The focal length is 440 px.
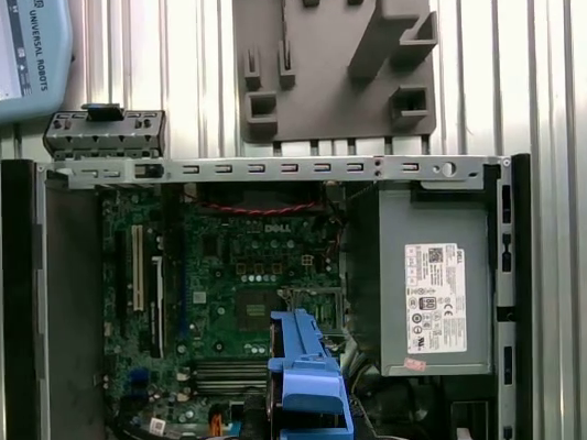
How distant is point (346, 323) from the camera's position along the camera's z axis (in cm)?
41.7

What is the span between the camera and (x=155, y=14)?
0.466 metres

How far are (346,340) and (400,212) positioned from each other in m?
0.193

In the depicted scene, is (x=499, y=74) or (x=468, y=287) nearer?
(x=468, y=287)

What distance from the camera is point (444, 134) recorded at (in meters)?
0.476

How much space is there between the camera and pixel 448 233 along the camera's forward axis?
31.2 cm

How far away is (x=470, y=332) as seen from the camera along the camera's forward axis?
30.8 cm

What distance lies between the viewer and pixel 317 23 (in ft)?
1.527

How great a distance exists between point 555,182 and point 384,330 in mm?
302

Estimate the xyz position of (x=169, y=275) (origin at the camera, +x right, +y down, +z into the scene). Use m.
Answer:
(-0.111, 0.050, 0.382)

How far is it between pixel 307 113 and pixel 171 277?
218 mm

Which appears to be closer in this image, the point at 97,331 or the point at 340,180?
the point at 340,180

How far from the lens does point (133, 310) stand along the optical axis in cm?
43.7

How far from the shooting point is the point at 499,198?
30.4 centimetres

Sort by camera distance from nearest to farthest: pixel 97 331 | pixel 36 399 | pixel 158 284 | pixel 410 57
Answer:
pixel 36 399 < pixel 158 284 < pixel 97 331 < pixel 410 57

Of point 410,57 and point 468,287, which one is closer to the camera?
point 468,287

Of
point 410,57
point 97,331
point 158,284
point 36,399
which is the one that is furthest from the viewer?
point 410,57

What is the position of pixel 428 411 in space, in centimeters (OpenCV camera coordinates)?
(14.1, 20.1, 44.9)

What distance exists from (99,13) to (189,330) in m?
0.350

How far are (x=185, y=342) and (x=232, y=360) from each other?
0.170ft

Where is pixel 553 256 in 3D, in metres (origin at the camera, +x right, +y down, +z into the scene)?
(0.280, 0.040, 0.475)

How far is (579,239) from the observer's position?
476mm

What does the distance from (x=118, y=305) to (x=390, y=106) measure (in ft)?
1.145
